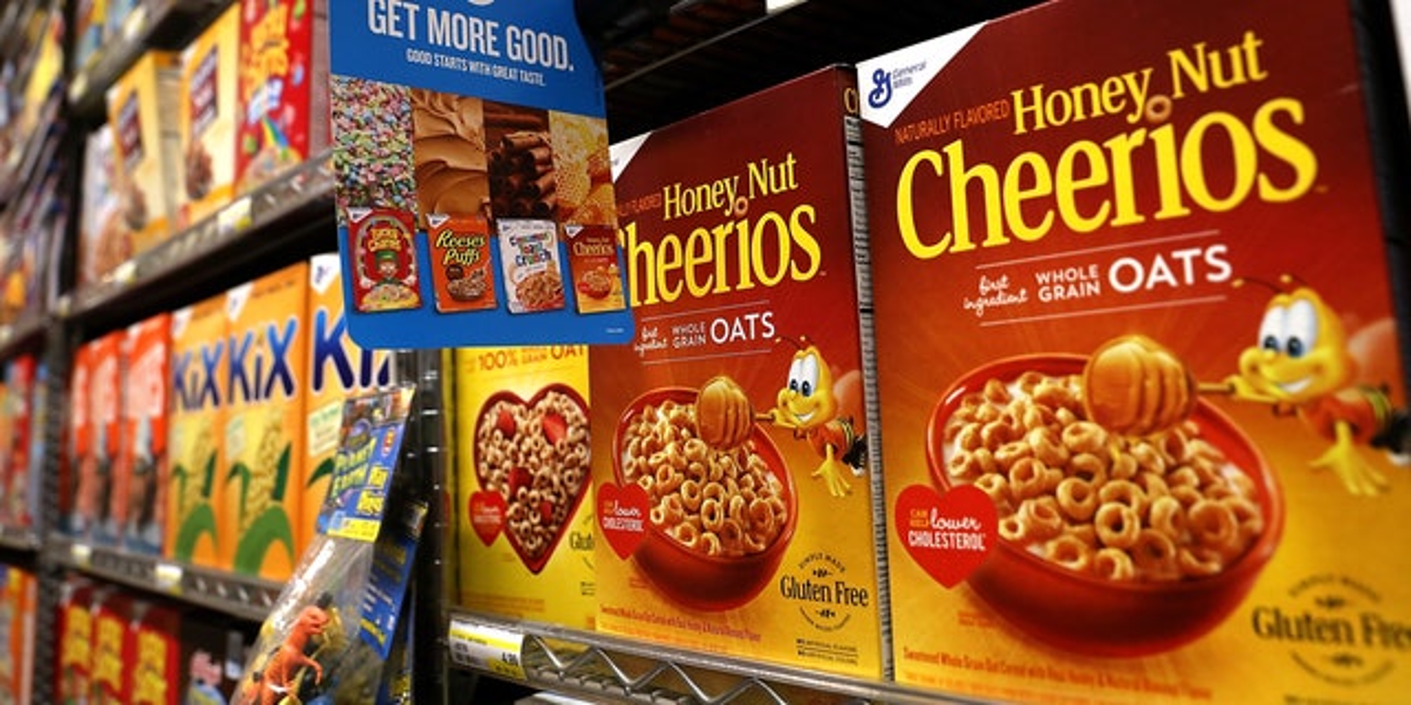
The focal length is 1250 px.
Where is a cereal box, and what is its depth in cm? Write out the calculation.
Pixel: (741, 391)
Edge pixels: (737, 655), (746, 100)
Apparent size = sqrt((746 - 737)^2 + (655 - 100)^2) = 555 px
Actual size ≈ 29.5 cm
Distance from the camera = focal length * actual size / apparent size = 1250 * 29.5 / 555 = 66.4 cm
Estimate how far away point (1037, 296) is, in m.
0.544
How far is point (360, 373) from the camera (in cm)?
93.0
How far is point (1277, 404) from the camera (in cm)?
48.2
